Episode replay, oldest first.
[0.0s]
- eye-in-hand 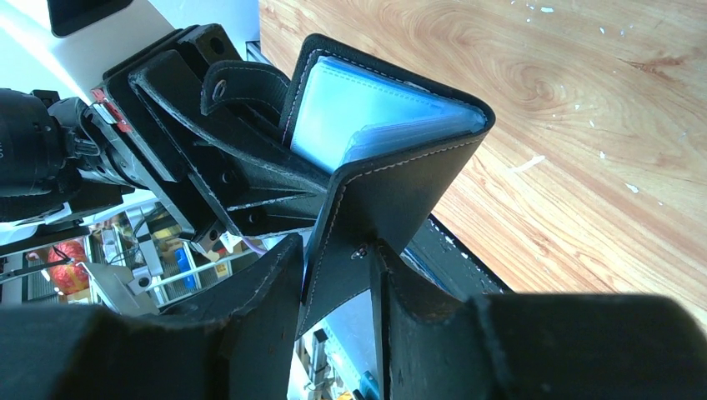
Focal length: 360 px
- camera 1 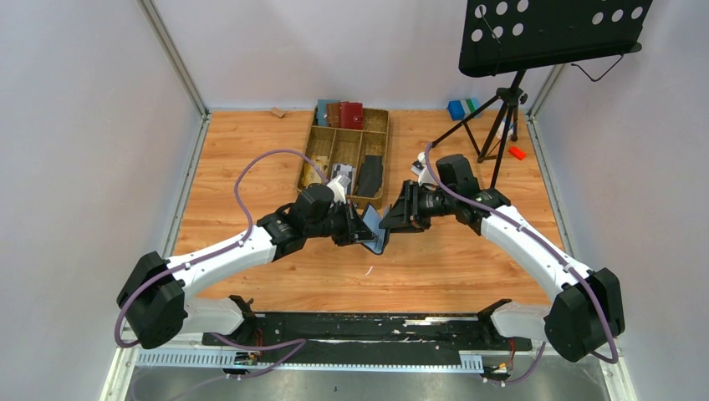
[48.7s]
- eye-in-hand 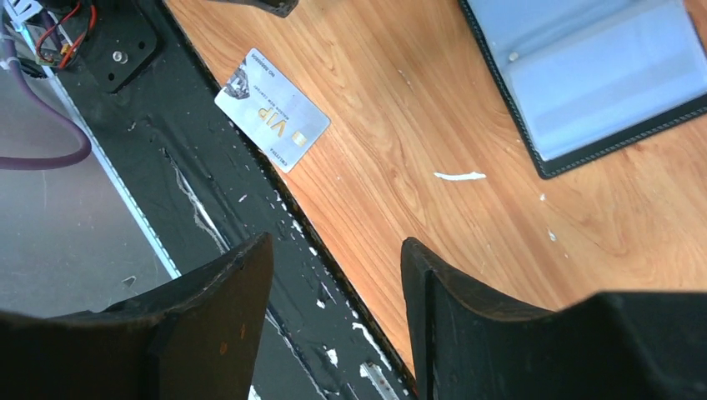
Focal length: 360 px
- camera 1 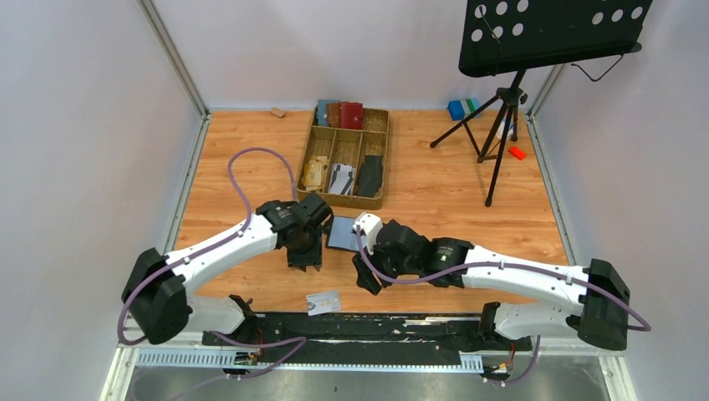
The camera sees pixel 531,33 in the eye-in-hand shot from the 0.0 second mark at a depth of 24.2 centimetres.
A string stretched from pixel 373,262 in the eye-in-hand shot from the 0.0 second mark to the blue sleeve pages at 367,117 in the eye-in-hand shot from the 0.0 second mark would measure 5.1 centimetres.
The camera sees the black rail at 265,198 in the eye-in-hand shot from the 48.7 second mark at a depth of 28.4 centimetres.
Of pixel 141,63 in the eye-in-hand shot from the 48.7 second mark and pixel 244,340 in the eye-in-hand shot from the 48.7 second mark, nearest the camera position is pixel 244,340 in the eye-in-hand shot from the 48.7 second mark.
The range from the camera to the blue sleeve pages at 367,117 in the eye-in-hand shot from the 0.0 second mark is 12.8 centimetres.
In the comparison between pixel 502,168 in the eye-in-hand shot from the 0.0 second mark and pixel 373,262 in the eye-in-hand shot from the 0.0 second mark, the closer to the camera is pixel 373,262 in the eye-in-hand shot from the 0.0 second mark.
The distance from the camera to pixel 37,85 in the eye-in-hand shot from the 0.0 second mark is 57.5 centimetres.
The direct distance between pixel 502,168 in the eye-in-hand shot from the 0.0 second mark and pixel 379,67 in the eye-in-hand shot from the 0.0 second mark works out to 20.9 centimetres.
